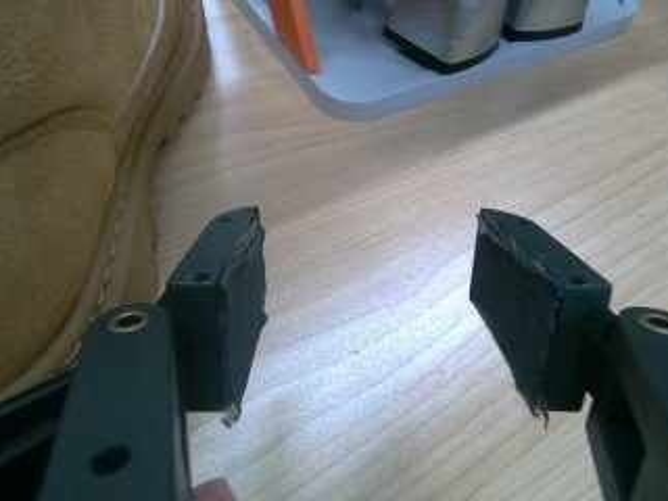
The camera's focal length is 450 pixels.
depth of the worktop near column 389, row 345 - 17 cm
measured depth of the point at column 589, row 63 - 28 cm
sensor-to-point at column 497, row 136 distance - 23 cm
lens-to-point at column 234, row 243 distance - 9 cm
the point at column 209, row 278 compared to the point at column 383, row 59, nearer - the point at column 209, row 278
the point at column 366, row 293 to the worktop near column 389, row 345 straight line - 2 cm
the point at column 366, row 293 depth value - 18 cm
Euclidean the point at column 236, row 59–the point at column 589, row 63 - 21 cm
